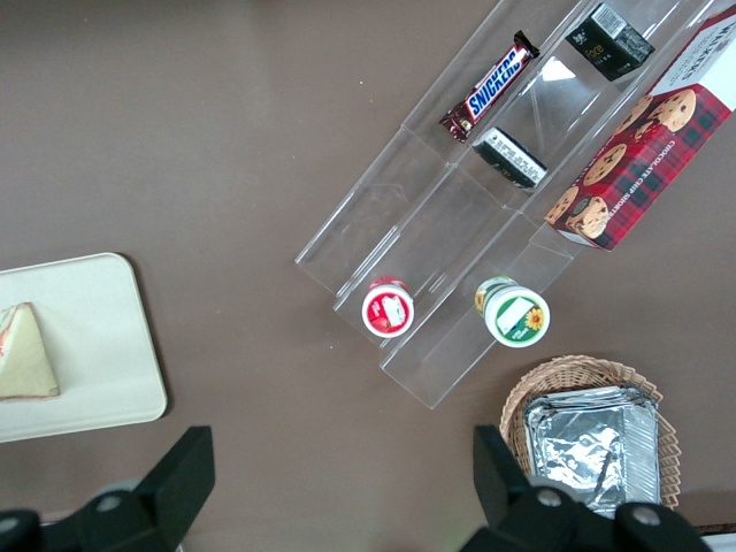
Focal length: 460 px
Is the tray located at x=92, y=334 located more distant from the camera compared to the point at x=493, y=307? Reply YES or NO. YES
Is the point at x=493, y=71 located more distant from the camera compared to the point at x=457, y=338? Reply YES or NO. NO
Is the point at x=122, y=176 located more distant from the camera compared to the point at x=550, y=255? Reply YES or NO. YES
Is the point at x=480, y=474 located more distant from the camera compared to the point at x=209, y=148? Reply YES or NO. NO
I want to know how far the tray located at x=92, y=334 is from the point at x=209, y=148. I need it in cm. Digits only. 32.3
